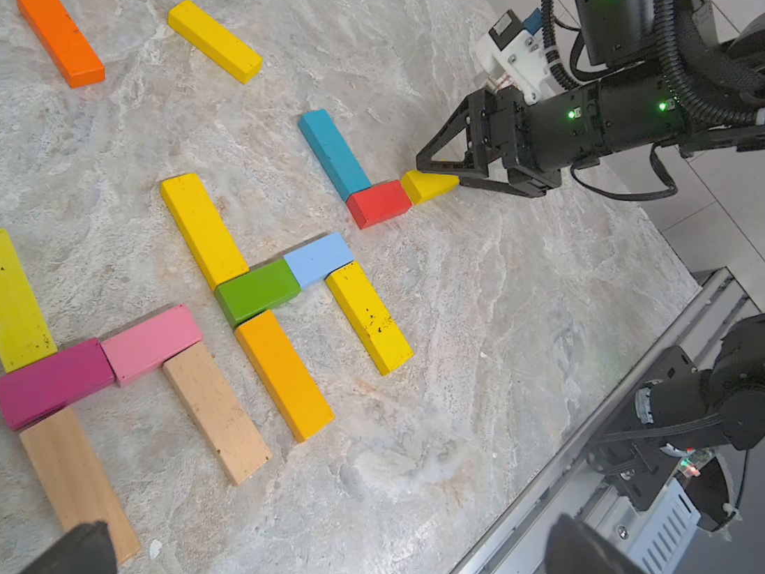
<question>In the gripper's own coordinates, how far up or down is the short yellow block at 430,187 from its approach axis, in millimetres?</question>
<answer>Down 52 millimetres</answer>
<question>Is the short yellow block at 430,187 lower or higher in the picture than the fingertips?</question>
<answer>Higher</answer>
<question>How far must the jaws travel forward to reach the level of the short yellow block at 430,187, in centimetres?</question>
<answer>38.8 centimetres</answer>
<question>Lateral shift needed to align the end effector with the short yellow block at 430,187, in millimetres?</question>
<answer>Right 97 millimetres</answer>
